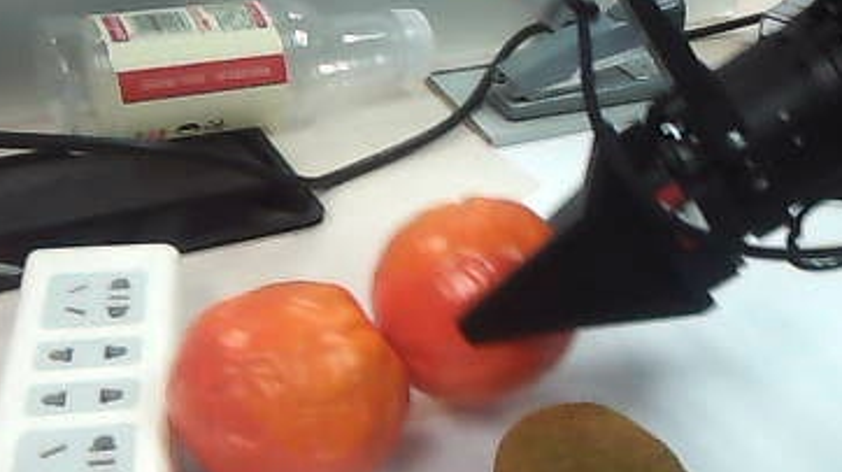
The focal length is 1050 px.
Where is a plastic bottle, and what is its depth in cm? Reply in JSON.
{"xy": [254, 61], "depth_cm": 52.8}
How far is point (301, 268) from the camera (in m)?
0.474
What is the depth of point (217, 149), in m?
0.526
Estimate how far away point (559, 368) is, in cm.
43.6
